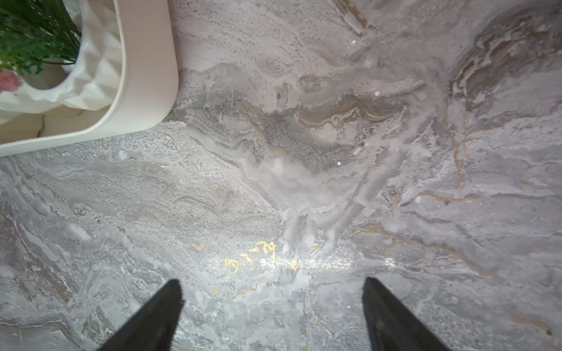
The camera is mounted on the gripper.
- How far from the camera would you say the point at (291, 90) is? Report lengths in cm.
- around 20.0 centimetres
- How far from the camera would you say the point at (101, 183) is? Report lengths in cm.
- around 24.8 centimetres
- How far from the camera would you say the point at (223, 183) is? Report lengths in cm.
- around 22.3 centimetres
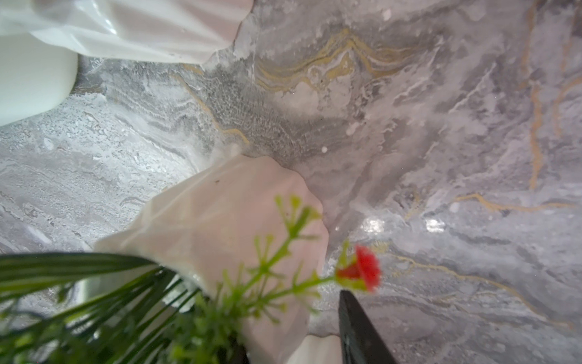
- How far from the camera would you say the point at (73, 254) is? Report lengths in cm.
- around 6.2 centimetres
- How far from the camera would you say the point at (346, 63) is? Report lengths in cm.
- around 10.9 centimetres
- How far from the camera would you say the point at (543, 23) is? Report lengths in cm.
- around 8.4 centimetres
